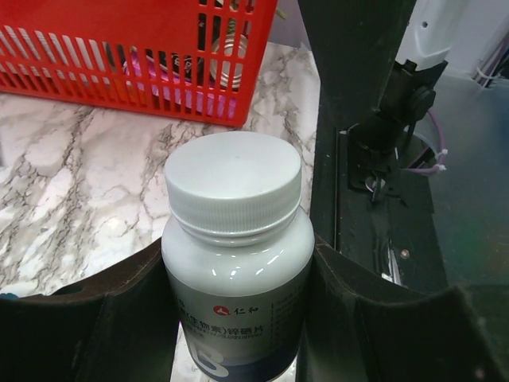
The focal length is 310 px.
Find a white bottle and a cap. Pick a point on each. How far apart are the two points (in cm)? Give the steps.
White bottle: pixel (239, 238), depth: about 8.1 cm
Cap: pixel (234, 182), depth: about 7.9 cm
Offset across the image: about 1.4 cm
Depth offset = 8.1 - 7.9 = 0.2 cm
Total distance = sqrt(offset across the image^2 + depth offset^2) = sqrt(1.4^2 + 0.2^2) = 1.4 cm
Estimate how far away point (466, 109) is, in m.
0.56
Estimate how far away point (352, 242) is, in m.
0.36
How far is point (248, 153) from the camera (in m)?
0.09
